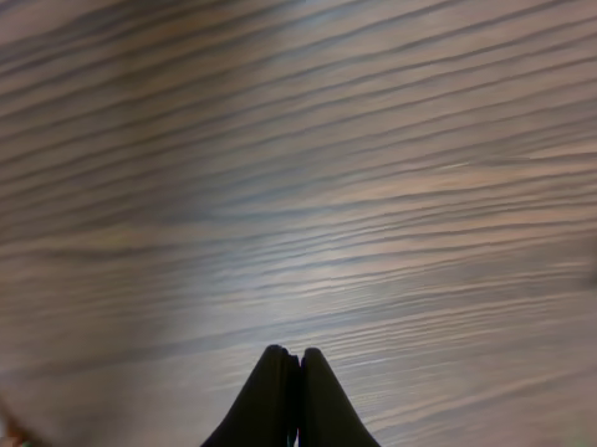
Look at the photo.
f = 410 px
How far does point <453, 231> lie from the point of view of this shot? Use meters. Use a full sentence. Point <453, 231> sits 0.196 m from the camera.
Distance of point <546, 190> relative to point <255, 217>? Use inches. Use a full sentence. In the real scene, point <255, 217> and point <546, 190> are separated by 5.4 in, point to point.
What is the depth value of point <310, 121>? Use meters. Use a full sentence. Point <310, 121> has a depth from the camera of 0.159 m.
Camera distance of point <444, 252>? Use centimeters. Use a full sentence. The camera is separated from point <444, 252> by 20.1 cm.
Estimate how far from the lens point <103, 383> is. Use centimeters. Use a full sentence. From the lens, point <103, 383> is about 21.8 cm away.
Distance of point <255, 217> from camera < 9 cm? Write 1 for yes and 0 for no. 0
